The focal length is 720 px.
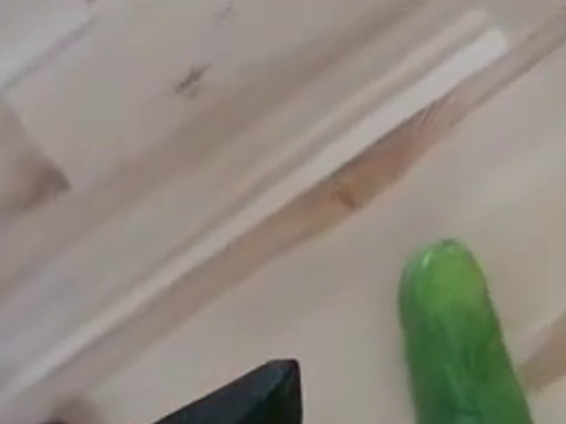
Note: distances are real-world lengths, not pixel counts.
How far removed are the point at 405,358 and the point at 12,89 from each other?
0.159 meters

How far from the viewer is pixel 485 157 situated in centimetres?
25.9

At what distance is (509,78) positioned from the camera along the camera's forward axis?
0.849 feet

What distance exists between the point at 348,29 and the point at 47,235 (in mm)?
122

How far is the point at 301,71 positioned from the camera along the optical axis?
258 millimetres

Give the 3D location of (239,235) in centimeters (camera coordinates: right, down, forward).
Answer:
(-1.4, 0.8, 25.9)

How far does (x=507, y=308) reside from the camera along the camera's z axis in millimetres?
261

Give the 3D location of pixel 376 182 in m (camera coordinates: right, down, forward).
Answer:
(0.034, -0.011, 0.259)

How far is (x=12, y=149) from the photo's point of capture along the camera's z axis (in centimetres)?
25.7

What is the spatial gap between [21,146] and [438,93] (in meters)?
0.140

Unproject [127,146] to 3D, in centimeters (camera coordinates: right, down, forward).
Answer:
(-4.9, -2.1, 25.8)

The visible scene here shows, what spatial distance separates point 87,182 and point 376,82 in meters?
0.103

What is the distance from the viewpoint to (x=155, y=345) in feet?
0.851

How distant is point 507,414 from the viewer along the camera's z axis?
230 mm

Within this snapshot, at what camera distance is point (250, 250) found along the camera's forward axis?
25.9 centimetres

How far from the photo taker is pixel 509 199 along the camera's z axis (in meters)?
0.260

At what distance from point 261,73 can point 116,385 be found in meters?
0.118

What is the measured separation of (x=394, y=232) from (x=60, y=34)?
0.415 feet
